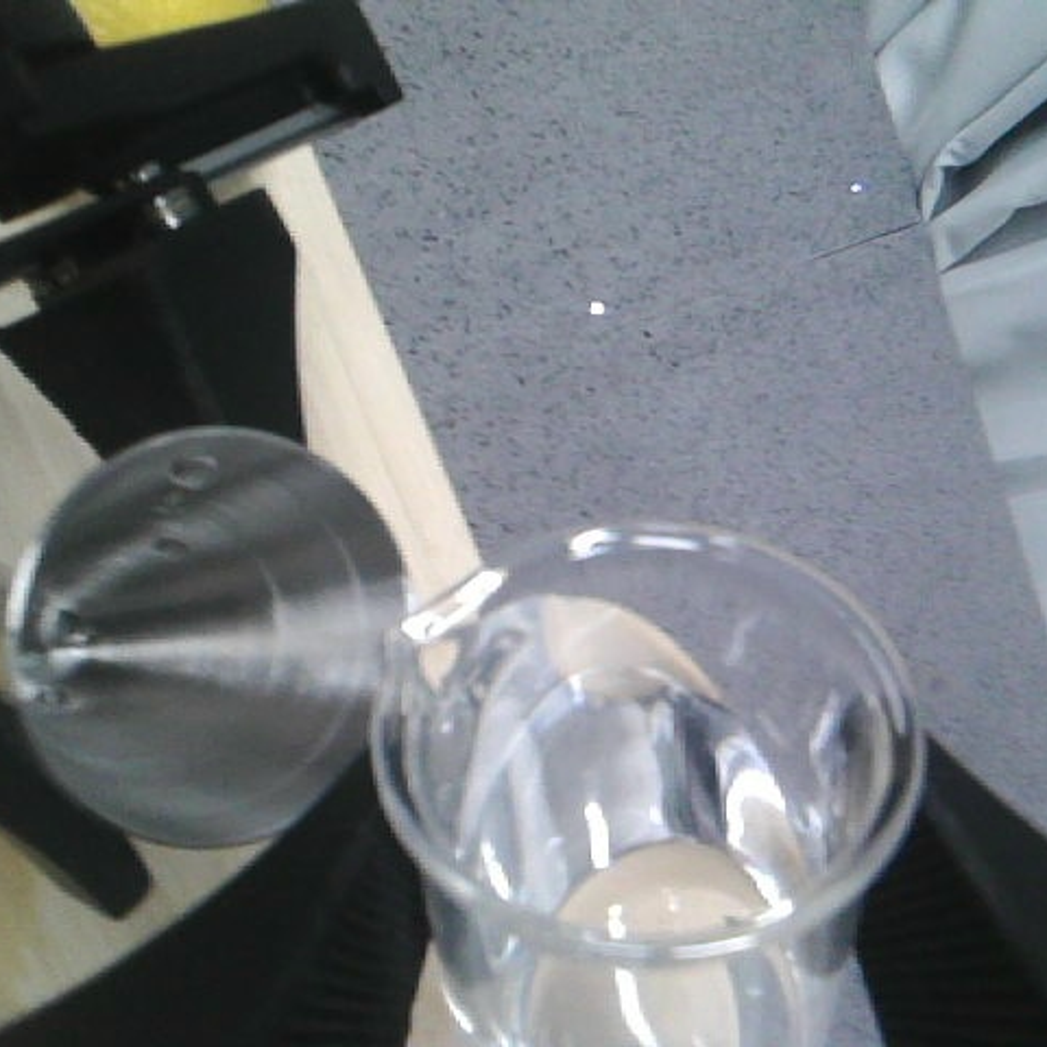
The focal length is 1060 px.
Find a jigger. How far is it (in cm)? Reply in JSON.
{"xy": [190, 633], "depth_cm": 13.5}
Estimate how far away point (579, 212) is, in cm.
38.1
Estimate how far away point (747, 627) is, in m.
0.113
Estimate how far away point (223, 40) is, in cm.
14.2
